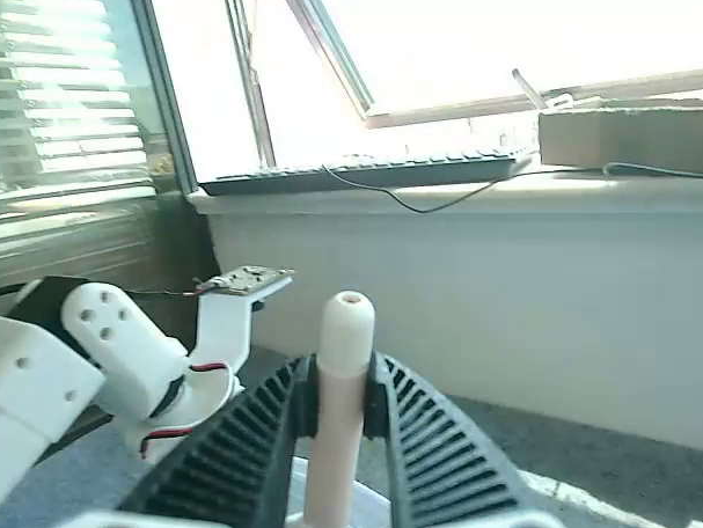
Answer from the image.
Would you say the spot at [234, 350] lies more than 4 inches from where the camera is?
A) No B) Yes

B)

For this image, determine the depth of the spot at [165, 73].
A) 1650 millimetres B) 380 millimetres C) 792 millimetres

C)

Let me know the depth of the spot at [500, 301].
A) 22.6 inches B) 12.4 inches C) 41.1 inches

A)

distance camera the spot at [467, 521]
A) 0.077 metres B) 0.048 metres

A)

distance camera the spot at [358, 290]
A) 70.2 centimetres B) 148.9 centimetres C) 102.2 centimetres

A)

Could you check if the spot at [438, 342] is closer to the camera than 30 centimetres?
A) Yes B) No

B)

